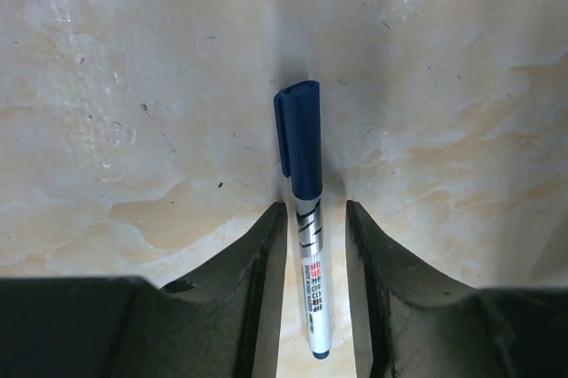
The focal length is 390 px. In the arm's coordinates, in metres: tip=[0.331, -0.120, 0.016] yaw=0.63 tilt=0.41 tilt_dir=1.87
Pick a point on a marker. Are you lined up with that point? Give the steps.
Marker: at (296, 99)
Where the gripper would land: (315, 211)
Error right in the picture ≈ -0.007 m
Error up in the picture ≈ 0.046 m
Picture right, in the arm's axes = (cos(yaw), sin(yaw)) = (cos(0.63), sin(0.63)) = (0.808, 0.589)
Picture up, in the arm's axes = (-sin(yaw), cos(yaw)) = (-0.589, 0.808)
Move = error right · picture right + error up · picture up = -0.007 · (0.808, 0.589) + 0.046 · (-0.589, 0.808) = (-0.033, 0.033) m
Target = tip + move = (0.331, -0.120) + (-0.033, 0.033) = (0.298, -0.087) m
Length of the move = √((-0.033)² + 0.033²) = 0.047 m
Lined up (within 0.02 m)? 0.047 ≥ 0.02, so no
